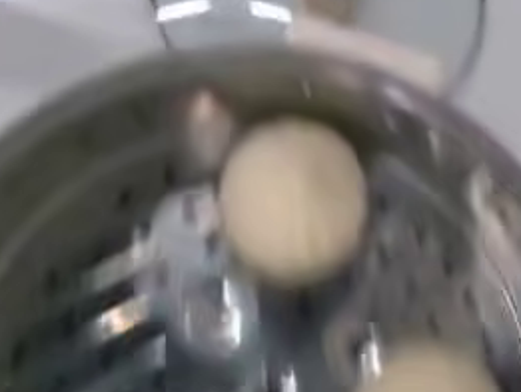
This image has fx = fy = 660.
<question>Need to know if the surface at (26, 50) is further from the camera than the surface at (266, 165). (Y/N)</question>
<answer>Y</answer>
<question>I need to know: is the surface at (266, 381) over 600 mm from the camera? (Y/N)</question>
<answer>N</answer>
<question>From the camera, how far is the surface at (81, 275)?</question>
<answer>333 mm</answer>
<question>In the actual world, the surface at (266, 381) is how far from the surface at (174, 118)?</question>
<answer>129 mm</answer>
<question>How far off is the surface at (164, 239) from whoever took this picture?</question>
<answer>338 mm</answer>
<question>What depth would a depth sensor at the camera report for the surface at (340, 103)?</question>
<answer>306 mm</answer>
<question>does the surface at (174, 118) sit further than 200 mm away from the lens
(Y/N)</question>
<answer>Y</answer>
